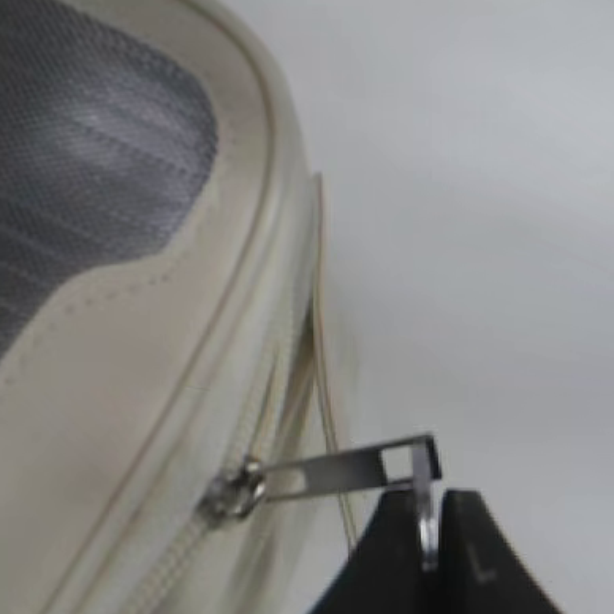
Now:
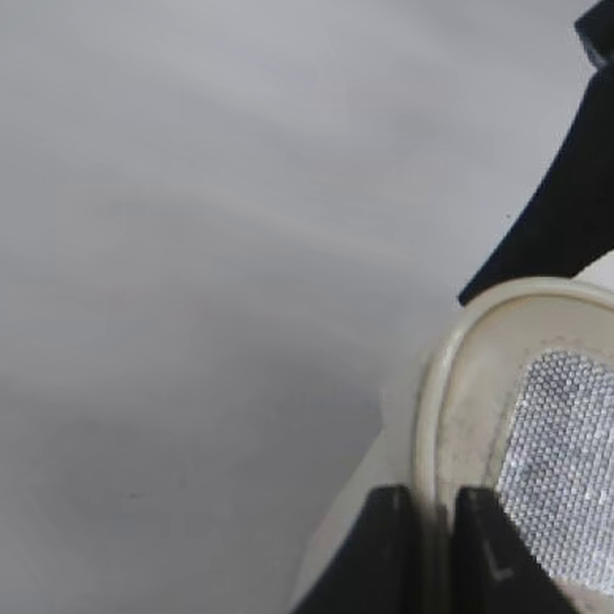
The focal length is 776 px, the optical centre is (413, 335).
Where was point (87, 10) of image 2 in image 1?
out of view
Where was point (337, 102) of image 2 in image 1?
out of view
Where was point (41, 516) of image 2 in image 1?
out of view
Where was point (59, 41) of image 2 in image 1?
out of view
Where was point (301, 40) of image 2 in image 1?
out of view
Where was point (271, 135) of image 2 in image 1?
out of view
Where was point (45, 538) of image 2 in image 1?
out of view
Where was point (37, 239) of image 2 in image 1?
out of view
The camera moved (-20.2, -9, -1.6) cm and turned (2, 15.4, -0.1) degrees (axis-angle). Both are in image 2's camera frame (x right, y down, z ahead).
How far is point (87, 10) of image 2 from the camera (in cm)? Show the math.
Match in image 1: out of view, so can't triangulate
Estimated depth ≈ 33.3 cm
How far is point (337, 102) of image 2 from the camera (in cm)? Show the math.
Match in image 1: out of view, so can't triangulate
Estimated depth ≈ 34.3 cm
